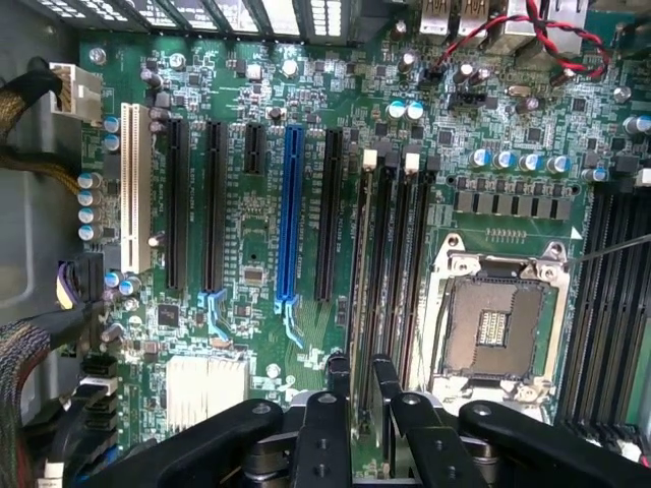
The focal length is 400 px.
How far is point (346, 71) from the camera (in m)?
0.20
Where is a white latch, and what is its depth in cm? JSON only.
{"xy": [369, 157], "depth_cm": 19.3}
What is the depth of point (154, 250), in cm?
21.9
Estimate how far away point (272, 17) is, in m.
0.18
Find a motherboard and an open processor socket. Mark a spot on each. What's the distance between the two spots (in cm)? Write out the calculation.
Motherboard: at (245, 234), depth ≈ 21.8 cm
Open processor socket: at (495, 326), depth ≈ 22.0 cm
Difference across the image ≈ 14.7 cm
Depth difference = 22.0 - 21.8 = 0.2 cm
Distance = √(difference across the image² + depth difference²) = √(14.7² + 0.2²) = 14.7 cm
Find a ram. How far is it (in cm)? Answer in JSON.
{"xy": [360, 305], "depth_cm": 22.0}
